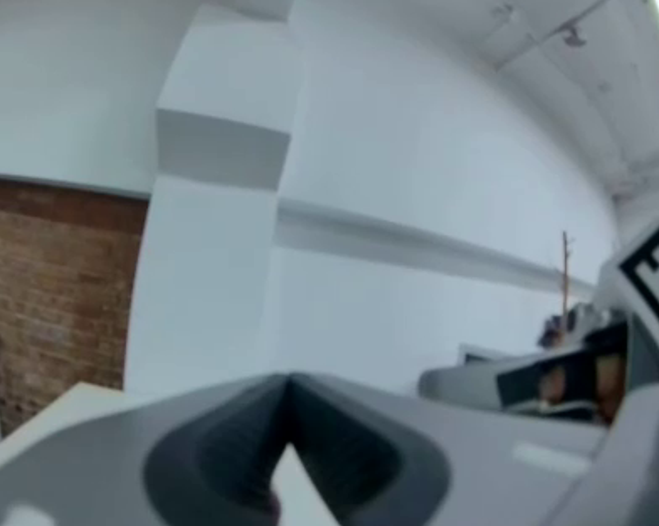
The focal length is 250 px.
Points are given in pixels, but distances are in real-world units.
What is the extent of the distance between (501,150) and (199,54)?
71.72 inches

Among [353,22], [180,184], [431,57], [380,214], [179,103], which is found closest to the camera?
[179,103]

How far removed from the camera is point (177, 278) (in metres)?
0.669

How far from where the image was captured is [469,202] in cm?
126.5

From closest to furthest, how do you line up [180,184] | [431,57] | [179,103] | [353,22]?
[179,103], [180,184], [353,22], [431,57]

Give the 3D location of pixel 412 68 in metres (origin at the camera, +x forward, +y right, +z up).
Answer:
(1.225, 0.518, 1.102)

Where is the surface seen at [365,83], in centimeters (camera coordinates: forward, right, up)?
(106.1, 20.0, 85.4)

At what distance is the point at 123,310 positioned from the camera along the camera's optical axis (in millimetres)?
743

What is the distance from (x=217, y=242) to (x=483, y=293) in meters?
1.503

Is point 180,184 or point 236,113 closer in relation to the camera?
point 236,113

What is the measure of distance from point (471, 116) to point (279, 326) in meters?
1.661

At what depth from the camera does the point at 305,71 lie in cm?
93.3

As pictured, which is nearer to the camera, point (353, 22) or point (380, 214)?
point (380, 214)

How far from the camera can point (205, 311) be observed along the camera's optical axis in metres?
0.697

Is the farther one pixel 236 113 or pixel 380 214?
pixel 380 214

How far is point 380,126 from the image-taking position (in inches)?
41.85

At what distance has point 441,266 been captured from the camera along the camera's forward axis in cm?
133.1

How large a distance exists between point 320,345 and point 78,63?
1600 mm

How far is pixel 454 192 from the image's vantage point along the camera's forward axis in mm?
1221

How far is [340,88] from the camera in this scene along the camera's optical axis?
3.269 ft

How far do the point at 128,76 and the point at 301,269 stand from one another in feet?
3.513

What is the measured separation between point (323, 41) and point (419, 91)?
0.579 m

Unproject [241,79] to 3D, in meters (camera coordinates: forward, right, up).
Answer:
(0.628, -0.251, 0.560)
